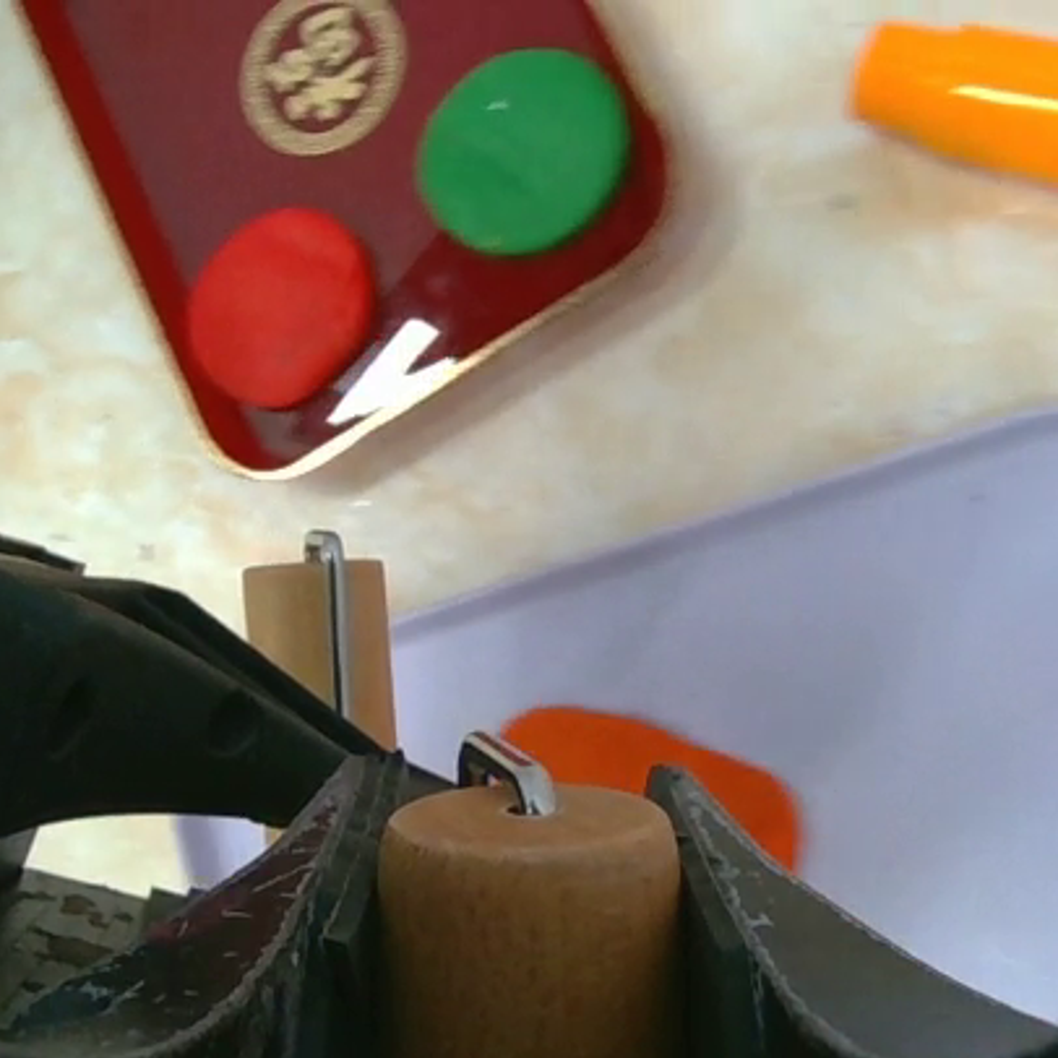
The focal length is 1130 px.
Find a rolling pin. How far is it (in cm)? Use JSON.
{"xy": [527, 866], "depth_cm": 9.8}
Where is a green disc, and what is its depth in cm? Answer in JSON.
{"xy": [527, 131], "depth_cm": 32.9}
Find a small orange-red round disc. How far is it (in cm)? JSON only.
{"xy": [282, 300], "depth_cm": 35.0}
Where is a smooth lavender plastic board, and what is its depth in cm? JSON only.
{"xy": [957, 637], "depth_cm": 30.0}
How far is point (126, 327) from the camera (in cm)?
38.0
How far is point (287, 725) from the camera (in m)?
0.144
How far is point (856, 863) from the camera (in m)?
0.306
